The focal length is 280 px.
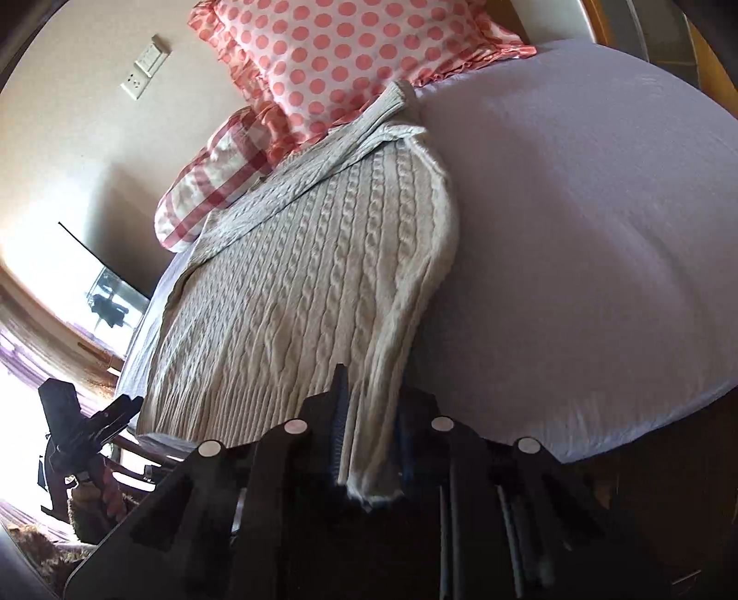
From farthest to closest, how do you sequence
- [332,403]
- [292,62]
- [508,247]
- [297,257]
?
[292,62]
[297,257]
[508,247]
[332,403]

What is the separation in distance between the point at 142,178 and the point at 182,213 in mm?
333

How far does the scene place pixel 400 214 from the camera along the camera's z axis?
0.565 ft

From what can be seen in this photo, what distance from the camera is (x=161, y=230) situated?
0.542 metres

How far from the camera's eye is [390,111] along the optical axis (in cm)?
23.5

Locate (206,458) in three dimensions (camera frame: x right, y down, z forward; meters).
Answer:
(-0.046, 0.044, 0.061)

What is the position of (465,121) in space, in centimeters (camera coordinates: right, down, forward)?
(9.8, -18.3, 23.6)

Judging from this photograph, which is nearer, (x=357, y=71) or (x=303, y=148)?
(x=357, y=71)

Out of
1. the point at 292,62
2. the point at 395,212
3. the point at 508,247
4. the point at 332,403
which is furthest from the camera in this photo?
the point at 292,62

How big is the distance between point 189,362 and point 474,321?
269 mm

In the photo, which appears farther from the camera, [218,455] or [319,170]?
[319,170]

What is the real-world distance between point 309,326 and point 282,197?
0.205 meters

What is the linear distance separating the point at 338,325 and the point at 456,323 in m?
0.062

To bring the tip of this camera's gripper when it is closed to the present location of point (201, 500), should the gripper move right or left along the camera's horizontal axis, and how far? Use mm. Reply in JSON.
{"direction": "left", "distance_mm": 42}

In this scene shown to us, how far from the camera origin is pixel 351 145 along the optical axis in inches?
10.13

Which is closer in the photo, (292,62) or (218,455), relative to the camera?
(218,455)

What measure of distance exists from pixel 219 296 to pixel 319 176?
167mm

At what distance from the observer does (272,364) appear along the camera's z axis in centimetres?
16.6

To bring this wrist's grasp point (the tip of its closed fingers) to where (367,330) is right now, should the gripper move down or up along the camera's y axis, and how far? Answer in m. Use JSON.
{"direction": "up", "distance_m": 0.022}

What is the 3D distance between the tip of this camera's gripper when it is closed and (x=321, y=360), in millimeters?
32

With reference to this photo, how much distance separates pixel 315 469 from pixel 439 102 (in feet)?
1.283

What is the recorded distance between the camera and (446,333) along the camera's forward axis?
0.427ft

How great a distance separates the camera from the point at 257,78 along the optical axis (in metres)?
0.386

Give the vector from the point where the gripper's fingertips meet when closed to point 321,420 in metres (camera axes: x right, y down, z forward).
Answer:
(-0.016, 0.000, -0.047)

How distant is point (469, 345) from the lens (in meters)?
0.120

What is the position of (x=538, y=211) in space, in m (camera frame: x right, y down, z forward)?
(0.097, -0.051, 0.136)

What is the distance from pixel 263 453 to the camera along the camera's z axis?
6.4cm
